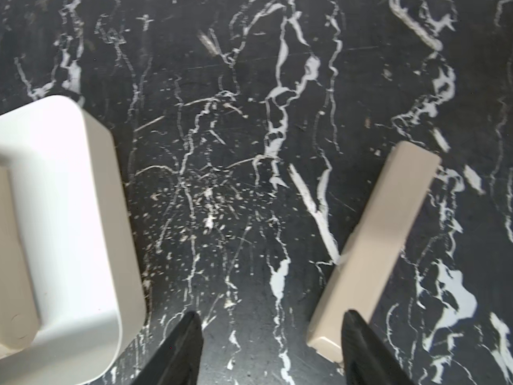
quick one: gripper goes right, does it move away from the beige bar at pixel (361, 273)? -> no
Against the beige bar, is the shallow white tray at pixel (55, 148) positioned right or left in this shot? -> left
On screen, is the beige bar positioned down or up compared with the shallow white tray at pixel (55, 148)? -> down
